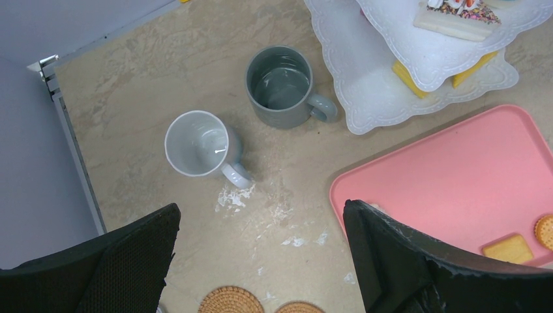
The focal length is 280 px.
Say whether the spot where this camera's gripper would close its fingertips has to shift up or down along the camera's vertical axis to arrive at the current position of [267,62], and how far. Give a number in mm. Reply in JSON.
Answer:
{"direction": "up", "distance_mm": 159}

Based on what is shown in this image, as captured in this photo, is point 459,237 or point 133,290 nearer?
point 133,290

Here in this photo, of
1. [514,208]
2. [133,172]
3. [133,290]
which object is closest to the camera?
[133,290]

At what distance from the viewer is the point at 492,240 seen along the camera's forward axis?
39.2 cm

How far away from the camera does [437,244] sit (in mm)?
87

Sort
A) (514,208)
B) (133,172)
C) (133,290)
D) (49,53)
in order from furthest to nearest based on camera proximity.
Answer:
(49,53)
(133,172)
(514,208)
(133,290)

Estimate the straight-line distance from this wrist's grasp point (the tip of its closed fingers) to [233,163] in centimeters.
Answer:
25.6

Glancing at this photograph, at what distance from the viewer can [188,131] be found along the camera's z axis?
404 millimetres

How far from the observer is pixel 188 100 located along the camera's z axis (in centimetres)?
46.2

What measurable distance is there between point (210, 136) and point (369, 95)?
255mm

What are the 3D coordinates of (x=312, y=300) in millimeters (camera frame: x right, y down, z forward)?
(46, 209, 413)

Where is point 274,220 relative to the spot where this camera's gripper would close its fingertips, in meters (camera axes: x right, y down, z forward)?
(-0.001, 0.069, 0.281)

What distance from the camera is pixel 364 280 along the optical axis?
12.4 centimetres

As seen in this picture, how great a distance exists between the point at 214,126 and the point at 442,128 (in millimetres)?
343

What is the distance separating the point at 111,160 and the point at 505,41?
0.557 meters

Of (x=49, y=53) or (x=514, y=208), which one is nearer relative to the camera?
(x=514, y=208)

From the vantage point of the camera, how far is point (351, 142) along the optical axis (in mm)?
427

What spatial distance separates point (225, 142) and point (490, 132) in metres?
0.394

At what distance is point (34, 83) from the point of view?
508mm

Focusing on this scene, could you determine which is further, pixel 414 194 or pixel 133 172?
pixel 133 172

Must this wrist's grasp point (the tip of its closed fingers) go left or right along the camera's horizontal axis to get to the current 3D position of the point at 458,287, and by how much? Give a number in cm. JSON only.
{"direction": "right", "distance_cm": 4.6}

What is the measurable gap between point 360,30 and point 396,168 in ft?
0.728

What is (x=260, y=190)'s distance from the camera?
436 mm

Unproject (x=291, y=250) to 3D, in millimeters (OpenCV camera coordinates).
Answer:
(17, 137, 423)

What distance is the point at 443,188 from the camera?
1.326 ft

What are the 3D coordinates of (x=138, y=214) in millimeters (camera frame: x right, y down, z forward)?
(-232, 91, 455)

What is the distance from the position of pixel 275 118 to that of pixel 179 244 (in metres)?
0.253
